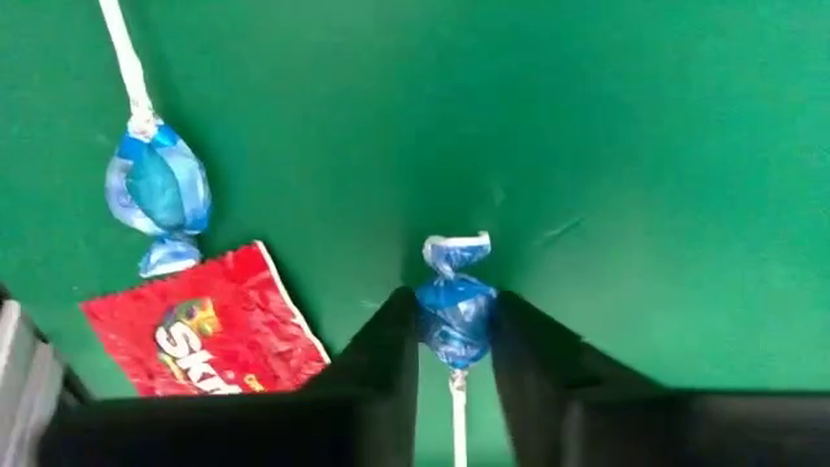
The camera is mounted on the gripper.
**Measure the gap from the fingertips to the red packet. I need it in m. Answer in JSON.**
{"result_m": 0.07}

